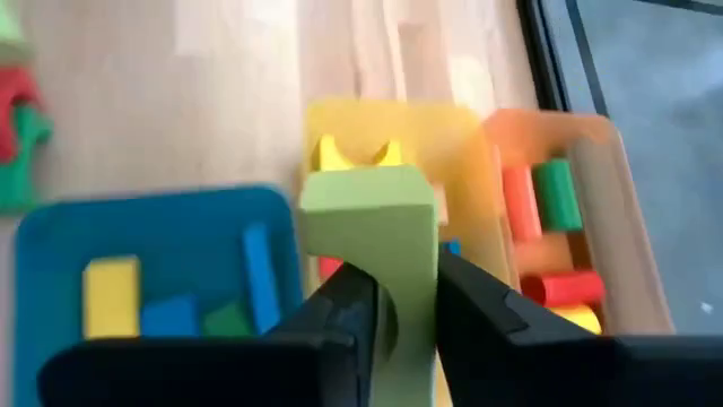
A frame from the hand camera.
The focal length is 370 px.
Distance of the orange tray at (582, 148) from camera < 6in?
No

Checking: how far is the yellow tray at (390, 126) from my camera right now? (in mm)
269mm

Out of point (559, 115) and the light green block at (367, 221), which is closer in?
The light green block at (367, 221)

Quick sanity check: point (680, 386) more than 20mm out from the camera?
Yes

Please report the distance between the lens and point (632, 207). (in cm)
28cm

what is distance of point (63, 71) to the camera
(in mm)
247mm

